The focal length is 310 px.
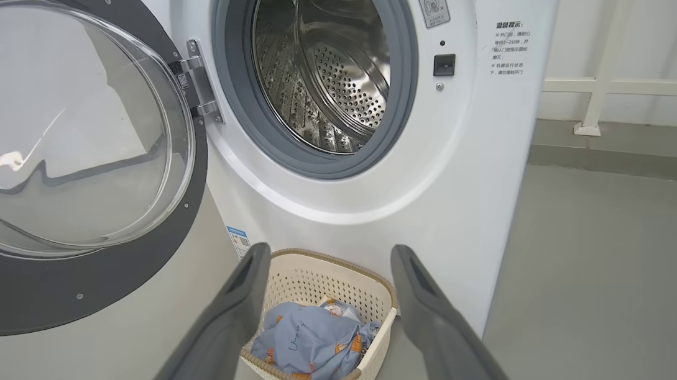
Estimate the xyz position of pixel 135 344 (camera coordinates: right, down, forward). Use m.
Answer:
(-0.419, 0.321, 0.587)

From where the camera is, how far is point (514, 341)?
1.682 ft

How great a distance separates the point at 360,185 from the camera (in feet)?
1.558

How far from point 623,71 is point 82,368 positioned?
153.2 centimetres

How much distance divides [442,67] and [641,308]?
57.5 centimetres

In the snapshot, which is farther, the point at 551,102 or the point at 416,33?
the point at 551,102

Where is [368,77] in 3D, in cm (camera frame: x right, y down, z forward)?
(6.6, -24.3, 68.2)

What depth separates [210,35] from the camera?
0.453 meters

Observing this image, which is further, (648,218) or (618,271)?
(648,218)

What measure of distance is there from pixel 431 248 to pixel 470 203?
9.6 centimetres

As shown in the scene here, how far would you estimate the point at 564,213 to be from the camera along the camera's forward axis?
0.786 m

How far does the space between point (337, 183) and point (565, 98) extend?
0.908 m

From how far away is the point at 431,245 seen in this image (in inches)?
17.30

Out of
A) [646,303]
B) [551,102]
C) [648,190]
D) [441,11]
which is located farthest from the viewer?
[551,102]

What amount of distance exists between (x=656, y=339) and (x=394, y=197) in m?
0.492

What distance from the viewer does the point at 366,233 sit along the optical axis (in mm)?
494

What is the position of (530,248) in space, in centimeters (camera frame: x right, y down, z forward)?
(42.8, 13.1, 69.8)

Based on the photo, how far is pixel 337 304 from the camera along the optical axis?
1.808ft

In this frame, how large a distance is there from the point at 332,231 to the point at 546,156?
0.801 m

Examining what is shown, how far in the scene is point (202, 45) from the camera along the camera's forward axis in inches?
18.43

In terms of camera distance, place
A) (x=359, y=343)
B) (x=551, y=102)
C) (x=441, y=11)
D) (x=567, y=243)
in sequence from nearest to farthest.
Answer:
1. (x=441, y=11)
2. (x=359, y=343)
3. (x=567, y=243)
4. (x=551, y=102)

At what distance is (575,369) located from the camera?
0.461 m

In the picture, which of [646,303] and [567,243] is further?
[567,243]
